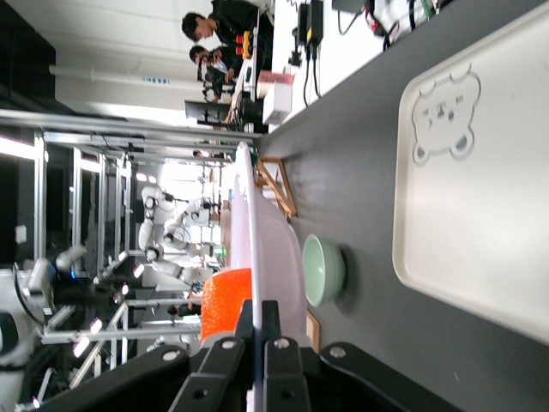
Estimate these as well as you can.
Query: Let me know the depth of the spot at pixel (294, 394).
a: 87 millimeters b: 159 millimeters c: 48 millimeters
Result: a
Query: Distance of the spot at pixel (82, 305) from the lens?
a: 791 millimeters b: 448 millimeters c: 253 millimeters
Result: a
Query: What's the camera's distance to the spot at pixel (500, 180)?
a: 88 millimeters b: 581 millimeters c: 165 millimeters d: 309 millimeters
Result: d
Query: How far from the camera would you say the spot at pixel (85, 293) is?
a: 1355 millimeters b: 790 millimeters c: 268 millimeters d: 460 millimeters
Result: b
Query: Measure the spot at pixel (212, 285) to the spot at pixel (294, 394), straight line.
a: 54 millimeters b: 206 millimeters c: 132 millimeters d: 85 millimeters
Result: c
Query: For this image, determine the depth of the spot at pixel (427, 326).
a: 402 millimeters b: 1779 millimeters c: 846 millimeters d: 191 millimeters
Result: a
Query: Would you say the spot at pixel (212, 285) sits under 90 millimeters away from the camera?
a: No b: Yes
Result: a
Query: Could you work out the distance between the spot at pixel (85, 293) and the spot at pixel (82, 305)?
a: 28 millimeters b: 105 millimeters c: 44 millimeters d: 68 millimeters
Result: a
